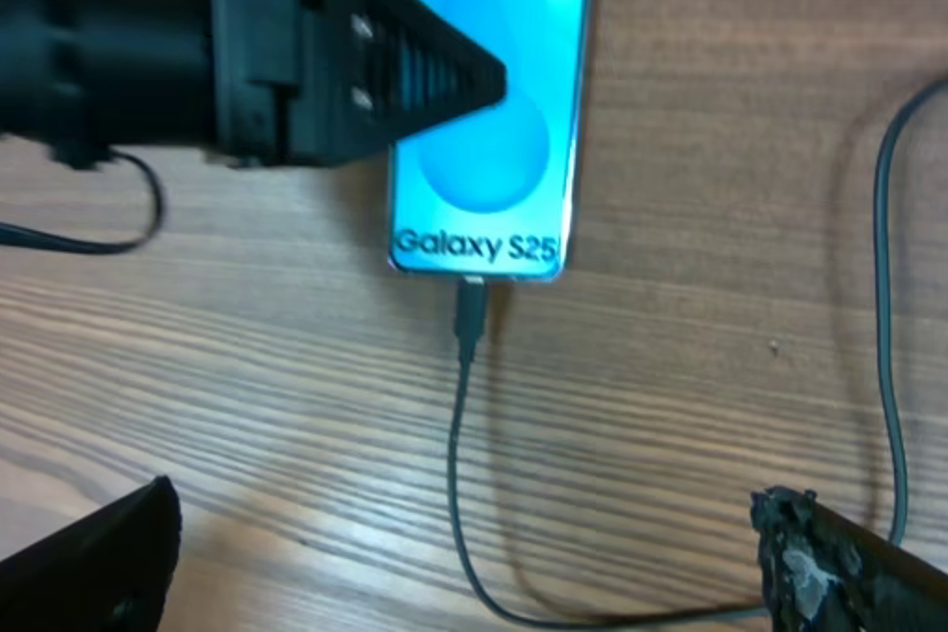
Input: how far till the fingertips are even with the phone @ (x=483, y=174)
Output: 175mm along the approach axis.
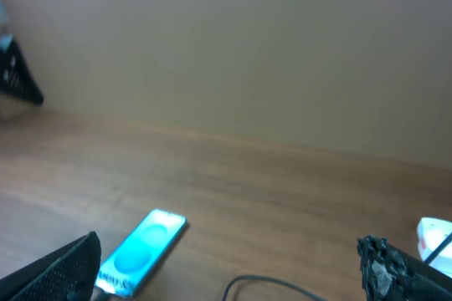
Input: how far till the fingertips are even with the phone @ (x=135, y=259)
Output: 204mm along the approach axis.
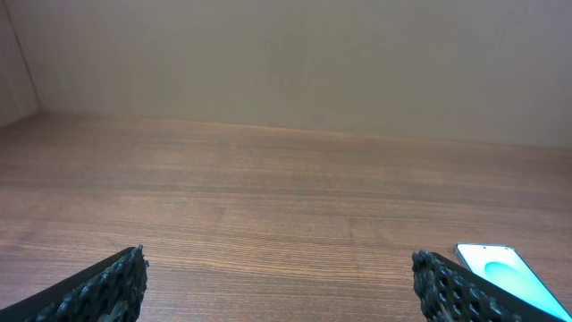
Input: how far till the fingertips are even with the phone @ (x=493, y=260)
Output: 173mm along the approach axis.
